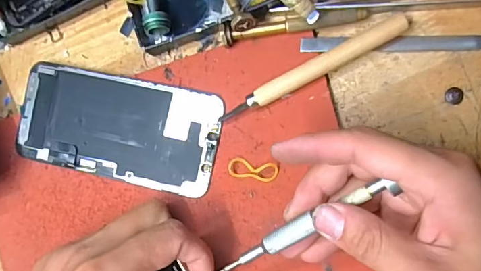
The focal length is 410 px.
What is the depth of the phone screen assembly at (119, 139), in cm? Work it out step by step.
Edges: (21, 107), (217, 146)
Real span ≈ 13.4 cm
Apparent span = √((217 − 21)² + (146 − 107)²) = 200 px
Distance = focal length × real span ÷ apparent span = 410 × 13.4 ÷ 200 = 27.5 cm
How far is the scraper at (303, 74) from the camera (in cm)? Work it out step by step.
Edges: (219, 120), (409, 18)
Real span ≈ 13.3 cm
Apparent span = √((409 − 219)² + (120 − 18)²) = 216 px
Distance = focal length × real span ÷ apparent span = 410 × 13.3 ÷ 216 = 25.2 cm
